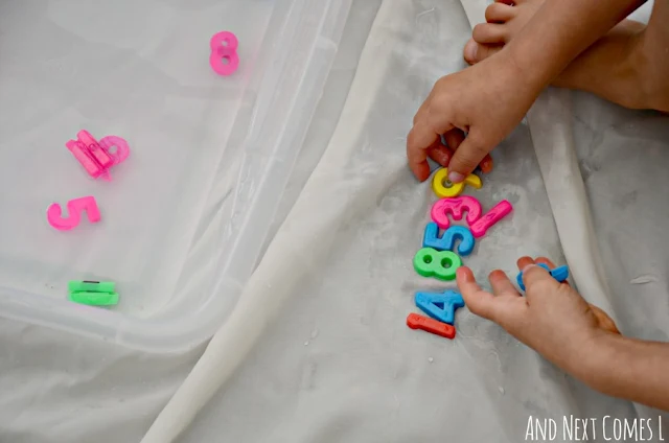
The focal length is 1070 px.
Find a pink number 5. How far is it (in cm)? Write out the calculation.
Pixel: (73, 213)
Endpoints: (48, 219), (96, 207)
Span in the image = √((96 - 48)² + (219 - 207)²) = 49 px
Actual span ≈ 3.4 cm
Distance from the camera = focal length · actual span / span in the image = 1070 · 3.4 / 49 = 74.2 cm
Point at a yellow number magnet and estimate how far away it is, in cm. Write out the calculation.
Pixel: (452, 187)
Endpoints: (432, 185), (482, 183)
Span in the image = √((482 - 432)² + (185 - 183)²) = 50 px
Actual span ≈ 3.3 cm
Distance from the camera = focal length · actual span / span in the image = 1070 · 3.3 / 50 = 70.6 cm
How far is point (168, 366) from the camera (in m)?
0.66
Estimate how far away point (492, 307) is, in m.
0.64
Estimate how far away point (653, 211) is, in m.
0.69
